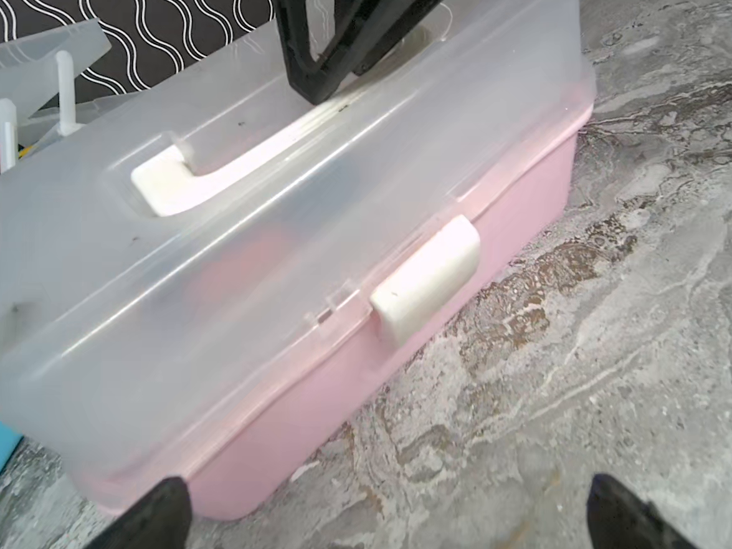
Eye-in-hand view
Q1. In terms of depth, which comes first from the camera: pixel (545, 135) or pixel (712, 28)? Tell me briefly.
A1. Pixel (545, 135).

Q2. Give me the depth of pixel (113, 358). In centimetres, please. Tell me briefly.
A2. 12.0 cm.

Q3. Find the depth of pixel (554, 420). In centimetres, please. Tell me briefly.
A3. Pixel (554, 420) sits about 18.5 cm away.

